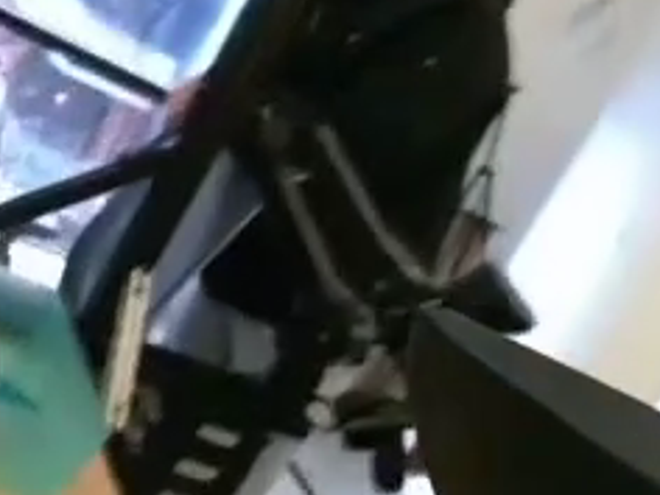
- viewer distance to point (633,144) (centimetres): 352.0
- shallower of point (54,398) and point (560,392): point (560,392)
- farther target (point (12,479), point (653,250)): point (653,250)
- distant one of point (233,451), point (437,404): point (233,451)
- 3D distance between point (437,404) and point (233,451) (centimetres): 92.9
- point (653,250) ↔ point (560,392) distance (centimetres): 369.4
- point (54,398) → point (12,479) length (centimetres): 11.6
